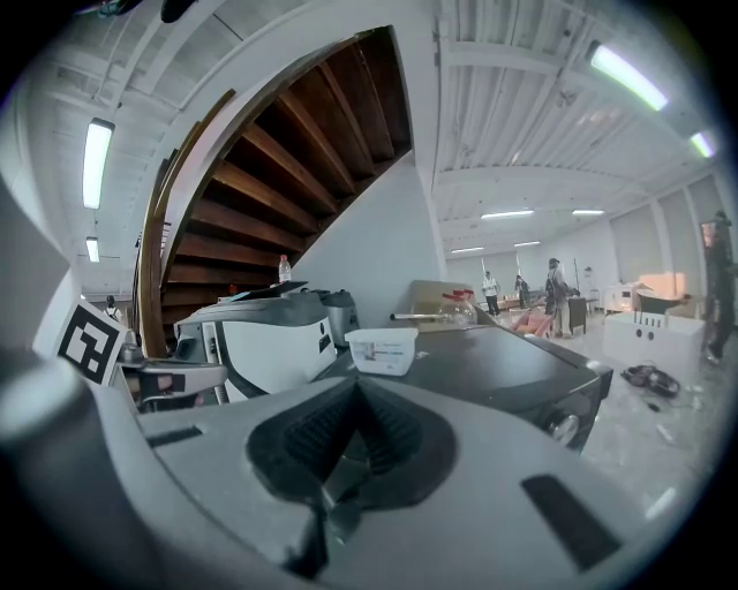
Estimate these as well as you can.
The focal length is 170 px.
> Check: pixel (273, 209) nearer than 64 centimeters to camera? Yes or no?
no
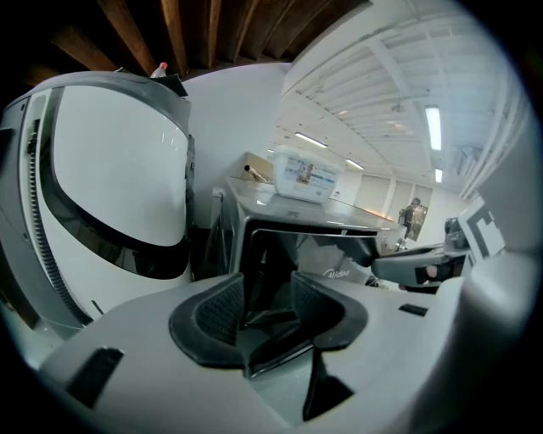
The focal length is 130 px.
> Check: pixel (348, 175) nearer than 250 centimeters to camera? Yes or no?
no
